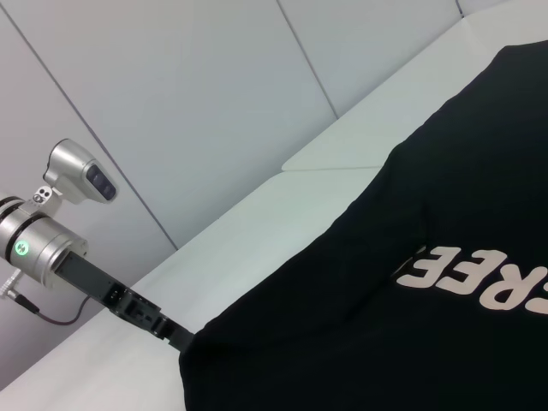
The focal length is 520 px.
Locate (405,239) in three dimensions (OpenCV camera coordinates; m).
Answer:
(0.121, 0.031, 0.499)

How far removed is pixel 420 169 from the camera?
0.615 metres

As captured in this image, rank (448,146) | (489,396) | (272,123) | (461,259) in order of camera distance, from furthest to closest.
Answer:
1. (272,123)
2. (448,146)
3. (461,259)
4. (489,396)

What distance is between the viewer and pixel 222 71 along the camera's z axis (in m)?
0.916

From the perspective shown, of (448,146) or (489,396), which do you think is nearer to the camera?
(489,396)

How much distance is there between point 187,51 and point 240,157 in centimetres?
20.1

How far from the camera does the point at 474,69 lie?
828 millimetres

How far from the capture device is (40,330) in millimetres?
825

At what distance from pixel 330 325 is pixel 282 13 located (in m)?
0.689

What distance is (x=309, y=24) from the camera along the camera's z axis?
983 mm

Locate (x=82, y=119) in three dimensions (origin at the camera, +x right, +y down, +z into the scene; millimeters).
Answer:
(-310, -138, 825)

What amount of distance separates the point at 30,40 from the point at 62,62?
51 millimetres

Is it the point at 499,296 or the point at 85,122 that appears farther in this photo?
the point at 85,122

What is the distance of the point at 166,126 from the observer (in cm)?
88.3

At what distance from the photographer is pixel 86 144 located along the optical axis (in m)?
0.832

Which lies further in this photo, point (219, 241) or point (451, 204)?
point (219, 241)

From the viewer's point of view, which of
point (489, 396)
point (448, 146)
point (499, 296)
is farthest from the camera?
point (448, 146)

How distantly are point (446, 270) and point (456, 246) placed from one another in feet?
0.108

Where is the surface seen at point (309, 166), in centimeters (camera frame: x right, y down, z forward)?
(5.0, -6.7, 85.4)

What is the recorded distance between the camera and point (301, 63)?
98.4cm

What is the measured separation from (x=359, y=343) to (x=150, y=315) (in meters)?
0.237

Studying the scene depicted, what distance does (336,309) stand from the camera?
1.503 feet

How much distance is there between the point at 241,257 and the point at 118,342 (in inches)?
7.35
